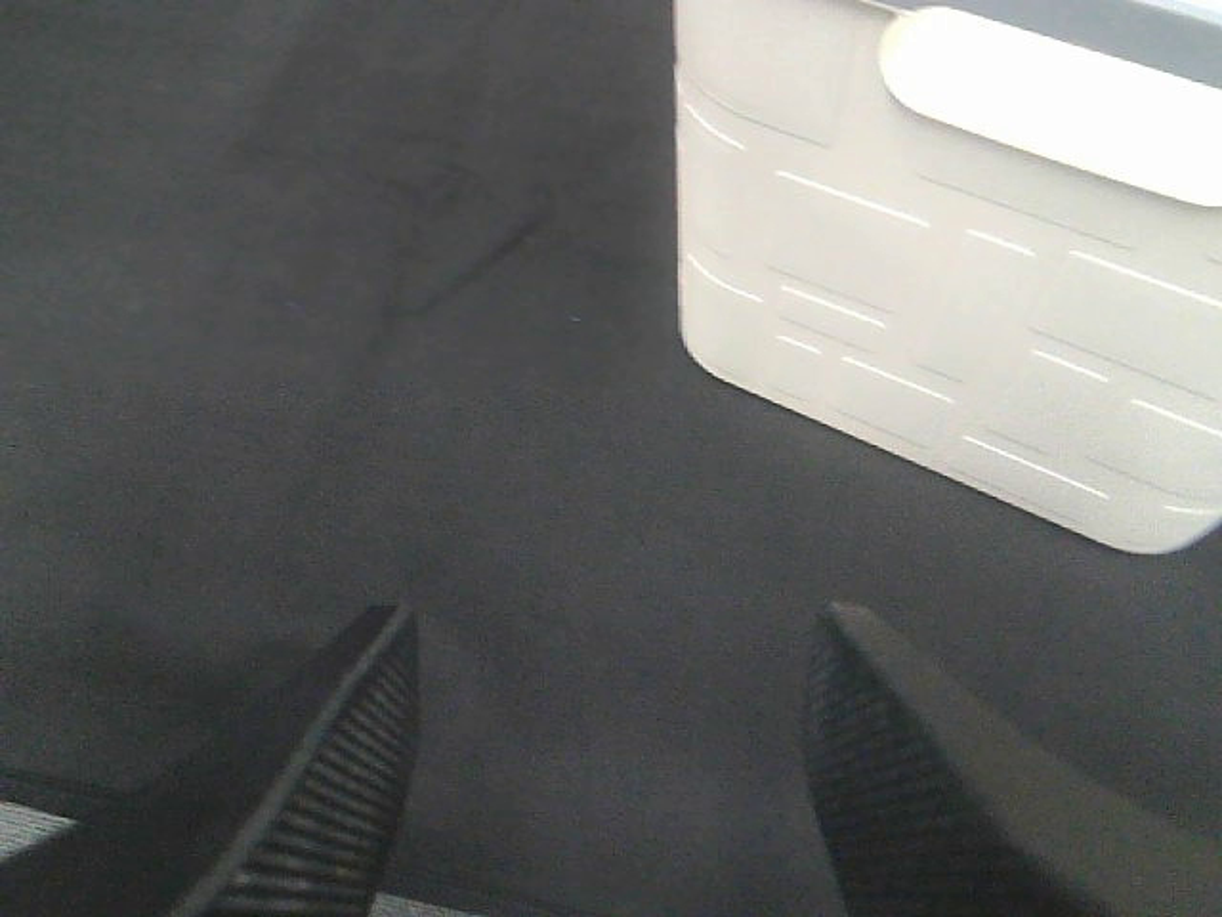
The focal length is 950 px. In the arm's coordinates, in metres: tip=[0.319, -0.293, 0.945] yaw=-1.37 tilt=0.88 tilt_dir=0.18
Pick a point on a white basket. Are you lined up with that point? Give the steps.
White basket: pixel (917, 268)
Going straight down, the gripper lands at: (580, 853)
Offset right in the picture ≈ 0.095 m
Offset up in the picture ≈ 0.148 m
Picture right, in the arm's axes = (cos(yaw), sin(yaw)) = (cos(-1.37), sin(-1.37)) = (0.199, -0.980)
Picture up, in the arm's axes = (-sin(yaw), cos(yaw)) = (0.980, 0.199)
Move = offset right · picture right + offset up · picture up = 0.095 · (0.199, -0.980) + 0.148 · (0.980, 0.199) = (0.164, -0.064) m
Target = tip + move = (0.319, -0.293) + (0.164, -0.064) = (0.483, -0.357) m
Length of the move = √(0.164² + (-0.064)²) = 0.176 m
Lined up (within 0.02 m)? 0.176 ≥ 0.02, so no
